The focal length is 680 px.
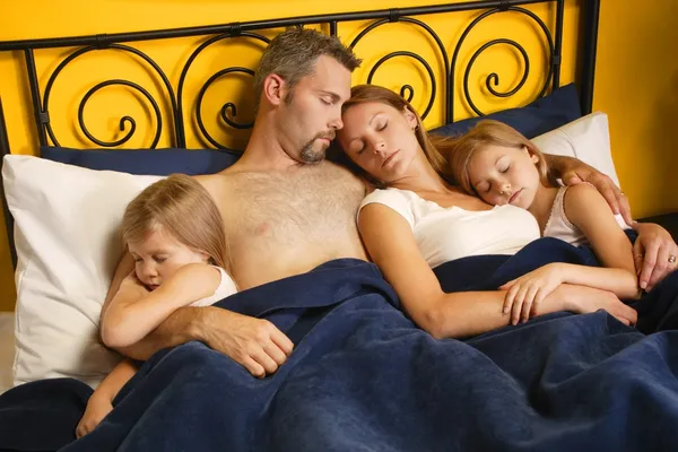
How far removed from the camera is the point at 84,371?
1.51m

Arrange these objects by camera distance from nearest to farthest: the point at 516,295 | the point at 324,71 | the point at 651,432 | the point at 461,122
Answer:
the point at 651,432 → the point at 516,295 → the point at 324,71 → the point at 461,122

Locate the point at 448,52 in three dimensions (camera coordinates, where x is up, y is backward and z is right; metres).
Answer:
(0.55, -2.17, 0.35)

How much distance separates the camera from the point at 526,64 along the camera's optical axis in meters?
2.26

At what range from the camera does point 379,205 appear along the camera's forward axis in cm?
164

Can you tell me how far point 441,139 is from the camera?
196 cm

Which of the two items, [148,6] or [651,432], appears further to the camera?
[148,6]

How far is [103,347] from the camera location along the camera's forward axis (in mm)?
1518

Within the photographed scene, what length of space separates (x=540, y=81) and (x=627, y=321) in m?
1.12

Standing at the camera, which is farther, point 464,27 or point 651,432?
point 464,27

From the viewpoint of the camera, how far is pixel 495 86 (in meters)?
2.26

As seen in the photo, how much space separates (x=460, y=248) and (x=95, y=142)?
994 millimetres

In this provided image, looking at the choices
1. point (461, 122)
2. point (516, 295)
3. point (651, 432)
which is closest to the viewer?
point (651, 432)

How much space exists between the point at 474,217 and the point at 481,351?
450 mm

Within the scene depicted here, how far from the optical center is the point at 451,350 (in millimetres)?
1207

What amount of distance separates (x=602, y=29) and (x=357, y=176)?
109 cm

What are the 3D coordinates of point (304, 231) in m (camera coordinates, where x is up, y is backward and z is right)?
(-0.01, -1.67, -0.08)

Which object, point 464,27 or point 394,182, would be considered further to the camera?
point 464,27

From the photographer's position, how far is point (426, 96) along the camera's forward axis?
7.12 feet

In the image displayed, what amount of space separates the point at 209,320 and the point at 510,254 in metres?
0.71

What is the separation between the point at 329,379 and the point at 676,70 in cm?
186

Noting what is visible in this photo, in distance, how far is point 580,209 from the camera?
5.30ft

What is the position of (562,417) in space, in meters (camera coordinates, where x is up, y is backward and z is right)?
(-0.29, -1.04, 0.34)
